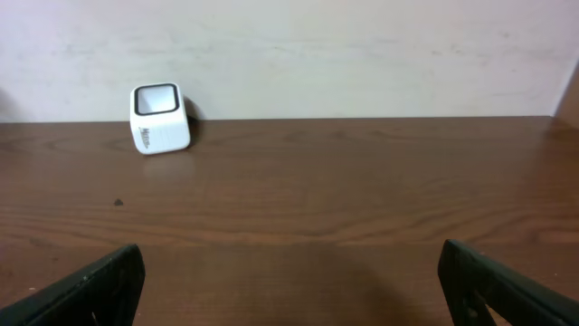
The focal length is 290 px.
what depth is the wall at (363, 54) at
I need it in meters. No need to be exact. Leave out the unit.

0.55

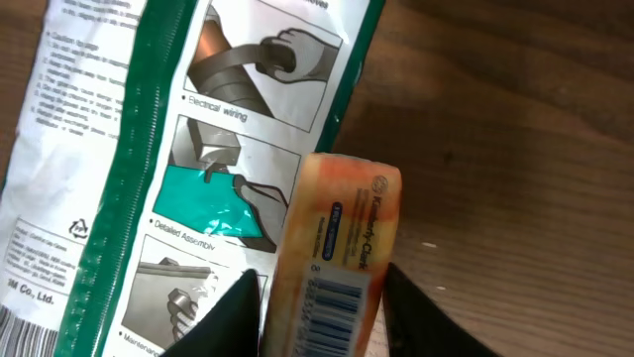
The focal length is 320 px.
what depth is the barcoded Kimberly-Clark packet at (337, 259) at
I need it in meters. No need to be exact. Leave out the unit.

0.08

